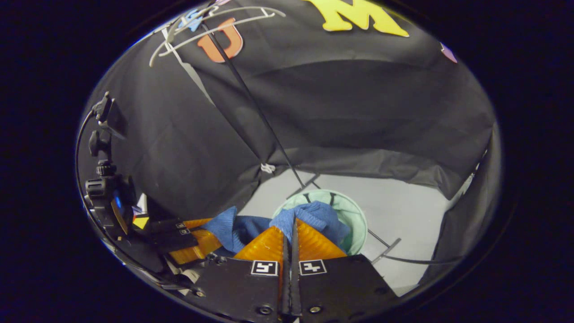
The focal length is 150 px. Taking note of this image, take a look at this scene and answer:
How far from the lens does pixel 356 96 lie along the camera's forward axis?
48.7 centimetres

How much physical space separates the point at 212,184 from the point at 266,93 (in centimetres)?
89.2

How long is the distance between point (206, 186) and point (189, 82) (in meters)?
0.920

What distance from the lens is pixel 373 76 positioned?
1.231 ft

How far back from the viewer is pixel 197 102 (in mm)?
758

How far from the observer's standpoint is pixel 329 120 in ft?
2.165

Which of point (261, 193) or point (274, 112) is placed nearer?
point (274, 112)

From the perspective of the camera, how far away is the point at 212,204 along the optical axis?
109.1 cm

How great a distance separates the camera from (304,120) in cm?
71.2

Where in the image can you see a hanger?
[215, 27]

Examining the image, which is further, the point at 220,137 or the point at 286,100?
the point at 220,137

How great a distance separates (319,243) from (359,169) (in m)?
0.773

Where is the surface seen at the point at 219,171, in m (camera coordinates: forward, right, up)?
(1.091, -0.569, -0.061)

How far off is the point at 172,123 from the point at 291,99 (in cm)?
83.4

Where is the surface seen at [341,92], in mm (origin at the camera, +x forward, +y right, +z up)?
(501, 221, 345)

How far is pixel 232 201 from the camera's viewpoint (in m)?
1.146

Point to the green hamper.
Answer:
(354,215)

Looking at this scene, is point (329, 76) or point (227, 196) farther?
point (227, 196)

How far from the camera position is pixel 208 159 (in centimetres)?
100.9
